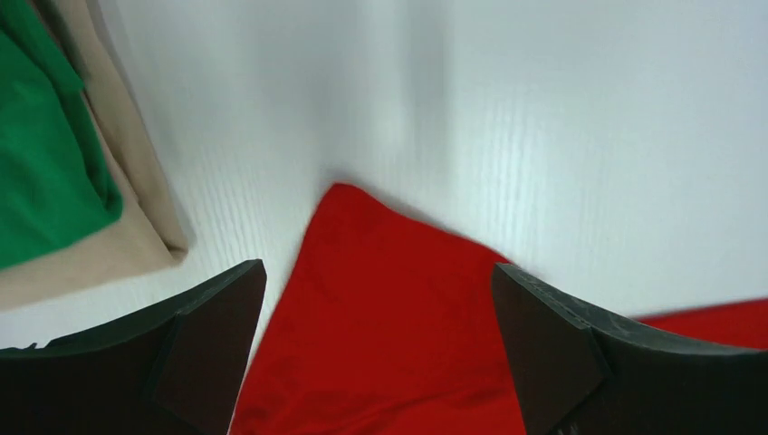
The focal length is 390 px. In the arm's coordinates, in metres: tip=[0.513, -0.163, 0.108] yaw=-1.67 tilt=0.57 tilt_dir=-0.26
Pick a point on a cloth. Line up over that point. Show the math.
Cloth: pixel (62, 203)
Going straight down, the gripper lands at: (362, 204)
Gap right in the picture ~ -0.133 m
Gap up in the picture ~ 0.018 m
Picture right, in the arm's axes = (cos(yaw), sin(yaw)) = (cos(-1.67), sin(-1.67)) = (-0.099, -0.995)
Picture up, in the arm's axes = (-sin(yaw), cos(yaw)) = (0.995, -0.099)
Move = gap right * picture right + gap up * picture up = -0.133 * (-0.099, -0.995) + 0.018 * (0.995, -0.099) = (0.031, 0.131) m
Target = tip + move = (0.513, -0.163) + (0.031, 0.131) = (0.544, -0.032) m
Distance to move = sqrt(0.031**2 + 0.131**2) = 0.135 m
Already lined up (within 0.02 m)? 0.135 >= 0.02, so no
